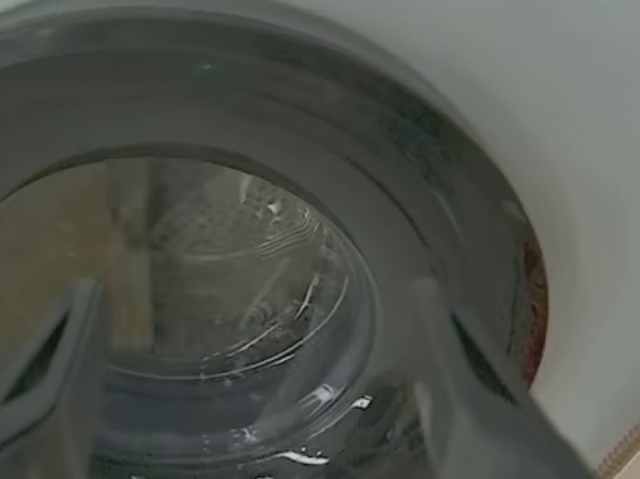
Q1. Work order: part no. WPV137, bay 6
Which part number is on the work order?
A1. The part number is WPV137.

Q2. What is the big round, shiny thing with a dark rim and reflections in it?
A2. It looks like the glass door of a washing machine.

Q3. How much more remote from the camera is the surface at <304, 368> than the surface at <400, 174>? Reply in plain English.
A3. Roughly 0.198 m.

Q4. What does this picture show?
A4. It is a close-up of a round, dark-rimmed glass door on what looks like a white front-loading washing machine, with two grey gripper fingers in front of it.

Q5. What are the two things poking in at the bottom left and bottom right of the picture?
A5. Gripper fingers

